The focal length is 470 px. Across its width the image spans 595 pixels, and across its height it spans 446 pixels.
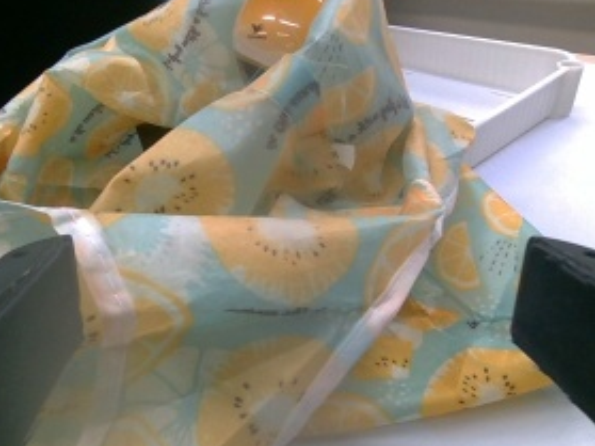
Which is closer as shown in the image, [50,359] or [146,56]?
[50,359]

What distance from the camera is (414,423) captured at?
18.1 centimetres

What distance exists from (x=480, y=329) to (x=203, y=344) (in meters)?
0.112

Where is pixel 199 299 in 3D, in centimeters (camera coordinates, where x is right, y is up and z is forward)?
(-2.8, -2.1, 12.7)

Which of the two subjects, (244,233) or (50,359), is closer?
(50,359)

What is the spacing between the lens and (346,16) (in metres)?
0.169

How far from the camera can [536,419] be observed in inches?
7.03

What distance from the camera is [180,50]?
220mm

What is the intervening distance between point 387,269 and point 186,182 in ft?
0.232

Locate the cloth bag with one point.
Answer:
(271, 212)

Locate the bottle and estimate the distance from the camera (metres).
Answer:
(286,16), 0.182 metres

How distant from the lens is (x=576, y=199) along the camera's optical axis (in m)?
0.280

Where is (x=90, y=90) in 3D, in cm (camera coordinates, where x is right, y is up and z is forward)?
(-10.6, 6.8, 22.7)

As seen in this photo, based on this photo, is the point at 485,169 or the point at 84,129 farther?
the point at 485,169

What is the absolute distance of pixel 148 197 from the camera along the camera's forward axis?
0.144m

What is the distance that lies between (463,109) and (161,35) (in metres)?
0.253

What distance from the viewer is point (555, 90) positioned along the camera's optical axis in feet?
1.114

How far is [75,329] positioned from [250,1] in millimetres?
152

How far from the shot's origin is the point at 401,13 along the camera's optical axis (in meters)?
1.634
